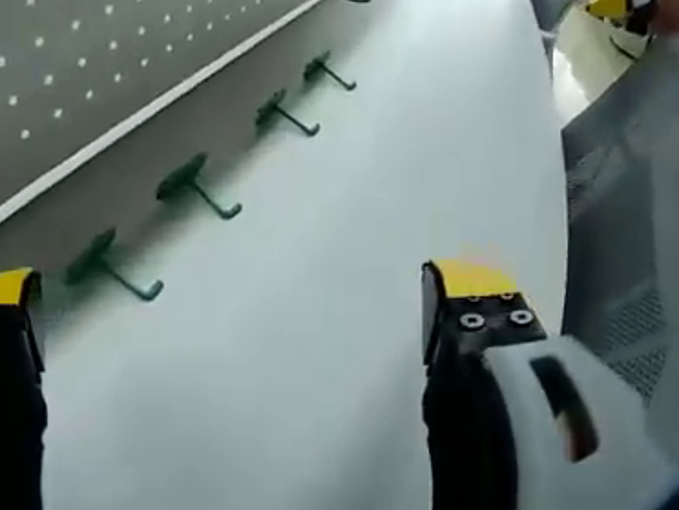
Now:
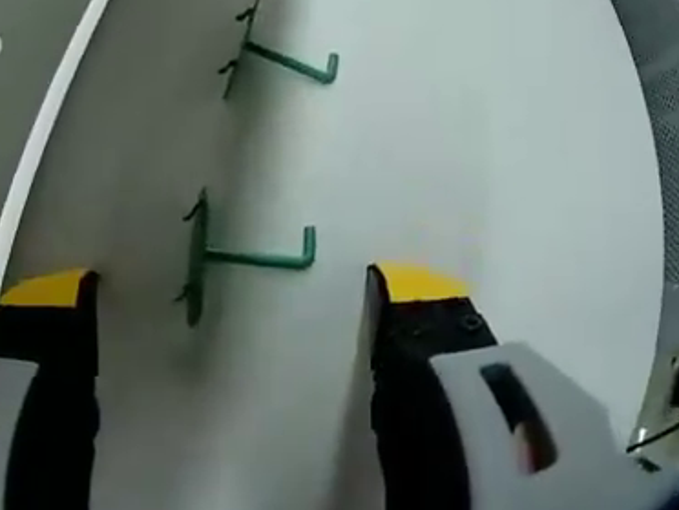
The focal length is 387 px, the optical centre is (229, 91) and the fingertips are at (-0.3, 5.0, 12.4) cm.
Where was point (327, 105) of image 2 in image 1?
[217, 229]
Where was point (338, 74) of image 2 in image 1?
[236, 216]
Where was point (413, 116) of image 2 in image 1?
[271, 259]
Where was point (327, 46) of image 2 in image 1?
[239, 199]
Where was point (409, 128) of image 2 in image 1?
[262, 265]
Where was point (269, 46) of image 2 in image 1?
[200, 184]
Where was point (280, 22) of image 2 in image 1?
[220, 175]
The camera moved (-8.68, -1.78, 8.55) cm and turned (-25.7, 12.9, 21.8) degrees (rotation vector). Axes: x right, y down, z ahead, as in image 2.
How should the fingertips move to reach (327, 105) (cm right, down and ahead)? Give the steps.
Same point in image 1: (217, 229)
Lens distortion: small
Corrected for the turn = (217, 229) rotated by (25.7, -12.9, -21.8) degrees = (150, 65)
Parallax in x = 150 - 327 = -177 px
Pixels from centre = 150 - 229 = -79 px
Depth = (focal length * move right - pixels from centre * move ahead) / parallax = (387 * (-8.68) - (-79) * 8.55) / (-177) = (-3359.16 - (-675.45)) / (-177) = -2683.71 / (-177) = 15.2 cm
Right of the camera = (x - centre x) * depth / focal length = (327 - 229) * 15.2 / 387 = 3.8 cm
Down from the camera = (y - centre y) * depth / focal length = (105 - 91) * 15.2 / 387 = 0.5 cm
Offset = (right, down, depth) - fingertips = (3.8, 0.5, 15.2) - (-0.3, 5.0, 12.4) = (4.1, -4.5, 2.8) cm
Between the fingers? no
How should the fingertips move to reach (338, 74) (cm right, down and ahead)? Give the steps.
Same point in image 1: (236, 216)
Lens distortion: small
Corrected for the turn = (236, 216) rotated by (25.7, -12.9, -21.8) degrees = (162, 47)
Parallax in x = 162 - 338 = -176 px
Pixels from centre = 162 - 229 = -67 px
Depth = (focal length * move right - pixels from centre * move ahead) / parallax = (387 * (-8.68) - (-67) * 8.55) / (-176) = (-3359.16 - (-572.85)) / (-176) = -2786.31 / (-176) = 15.8 cm
Right of the camera = (x - centre x) * depth / focal length = (338 - 229) * 15.8 / 387 = 4.5 cm
Down from the camera = (y - centre y) * depth / focal length = (74 - 91) * 15.8 / 387 = -0.7 cm
Offset = (right, down, depth) - fingertips = (4.5, -0.7, 15.8) - (-0.3, 5.0, 12.4) = (4.8, -5.7, 3.4) cm
Between the fingers? no
